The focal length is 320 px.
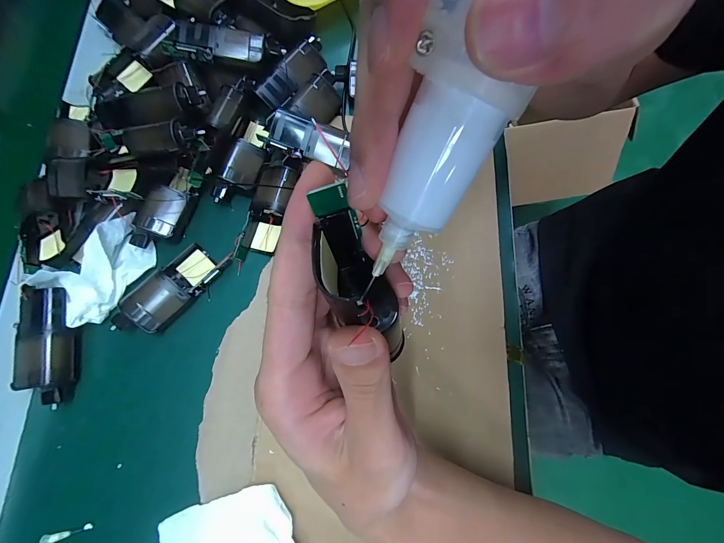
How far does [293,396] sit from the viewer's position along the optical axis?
0.393 ft

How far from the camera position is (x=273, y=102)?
30.8 centimetres

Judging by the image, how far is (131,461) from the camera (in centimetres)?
25.3

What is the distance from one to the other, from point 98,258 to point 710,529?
57.9 centimetres

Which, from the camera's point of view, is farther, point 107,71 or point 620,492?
point 620,492

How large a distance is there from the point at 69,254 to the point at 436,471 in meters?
0.34

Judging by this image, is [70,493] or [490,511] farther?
[70,493]

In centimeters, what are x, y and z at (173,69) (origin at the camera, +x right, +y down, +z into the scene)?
(-17.1, -18.3, 29.4)

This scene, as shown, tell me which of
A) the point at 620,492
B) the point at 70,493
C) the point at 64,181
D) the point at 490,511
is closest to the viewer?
the point at 490,511

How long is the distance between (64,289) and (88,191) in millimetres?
82

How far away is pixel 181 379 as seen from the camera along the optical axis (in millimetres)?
273

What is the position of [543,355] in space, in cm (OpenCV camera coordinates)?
(19.6, 9.1, 35.0)

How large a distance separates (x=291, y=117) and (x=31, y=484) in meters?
0.35

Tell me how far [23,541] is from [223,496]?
0.15 meters

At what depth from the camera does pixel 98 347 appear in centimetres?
27.1

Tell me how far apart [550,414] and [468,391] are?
0.516 feet

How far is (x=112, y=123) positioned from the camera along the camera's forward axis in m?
0.29

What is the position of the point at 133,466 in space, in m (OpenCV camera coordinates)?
(-0.178, 0.151, 0.252)

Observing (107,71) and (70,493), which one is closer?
(70,493)

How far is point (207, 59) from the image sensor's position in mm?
293

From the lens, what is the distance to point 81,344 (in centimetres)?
27.0

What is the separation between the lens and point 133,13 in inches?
13.26

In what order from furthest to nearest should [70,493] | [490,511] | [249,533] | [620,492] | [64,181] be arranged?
[620,492], [64,181], [70,493], [249,533], [490,511]
